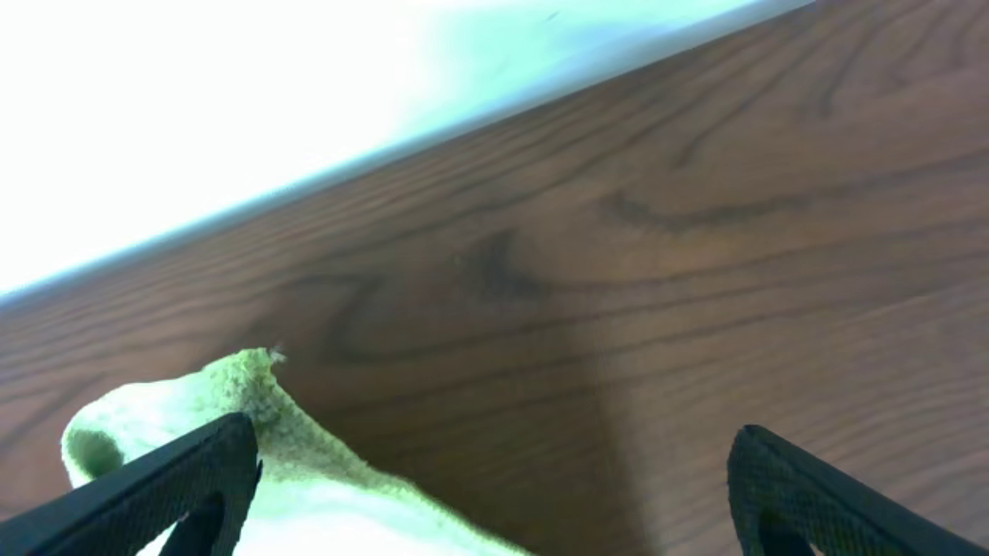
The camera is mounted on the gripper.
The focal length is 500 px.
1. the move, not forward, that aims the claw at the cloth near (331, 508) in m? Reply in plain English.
Move 0.076 metres to the left and 0.128 metres down to align with the cloth near (331, 508).
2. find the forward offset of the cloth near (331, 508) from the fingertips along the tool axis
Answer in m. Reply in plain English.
About 0.098 metres.
